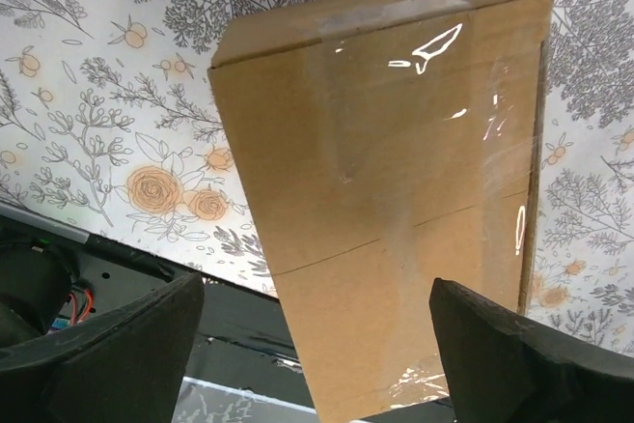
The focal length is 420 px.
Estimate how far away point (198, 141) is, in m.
0.297
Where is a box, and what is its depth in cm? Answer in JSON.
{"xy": [376, 96], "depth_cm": 13.8}
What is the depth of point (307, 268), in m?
0.171
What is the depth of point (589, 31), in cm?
29.4
